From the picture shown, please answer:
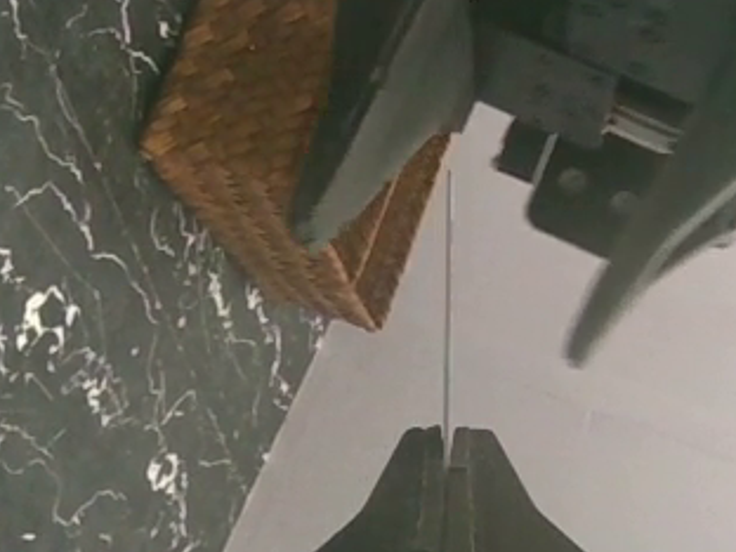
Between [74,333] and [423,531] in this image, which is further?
[74,333]

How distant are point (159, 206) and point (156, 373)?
0.102 meters

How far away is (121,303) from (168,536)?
21.1 cm

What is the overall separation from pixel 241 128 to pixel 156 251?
9.5 cm

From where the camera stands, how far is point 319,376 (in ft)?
2.764

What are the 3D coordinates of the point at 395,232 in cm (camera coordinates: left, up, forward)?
(-2.0, 2.9, 70.1)

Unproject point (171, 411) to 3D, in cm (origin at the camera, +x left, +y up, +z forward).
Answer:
(11.1, -7.8, 59.5)

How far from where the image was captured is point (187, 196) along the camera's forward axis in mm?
512

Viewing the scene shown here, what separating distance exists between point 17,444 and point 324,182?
30.4 centimetres

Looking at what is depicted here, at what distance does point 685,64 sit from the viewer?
227mm

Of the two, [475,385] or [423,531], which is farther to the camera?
[475,385]

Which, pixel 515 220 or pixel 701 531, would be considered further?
pixel 515 220

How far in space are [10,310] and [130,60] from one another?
0.383 ft

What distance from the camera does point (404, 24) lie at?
201 millimetres

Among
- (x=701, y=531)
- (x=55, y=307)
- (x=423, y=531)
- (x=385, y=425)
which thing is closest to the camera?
(x=423, y=531)

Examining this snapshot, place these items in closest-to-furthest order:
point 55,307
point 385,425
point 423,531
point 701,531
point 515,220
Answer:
point 423,531, point 55,307, point 701,531, point 385,425, point 515,220

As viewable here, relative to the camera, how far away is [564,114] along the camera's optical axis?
0.907 feet

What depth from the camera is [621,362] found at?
32.33 inches

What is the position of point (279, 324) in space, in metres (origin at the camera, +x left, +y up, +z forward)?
(0.061, -0.035, 0.734)

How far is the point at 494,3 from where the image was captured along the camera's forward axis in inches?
10.01

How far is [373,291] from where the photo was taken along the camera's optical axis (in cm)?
68.5

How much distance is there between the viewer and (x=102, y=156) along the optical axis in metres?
0.447

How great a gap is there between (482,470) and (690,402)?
0.728 meters
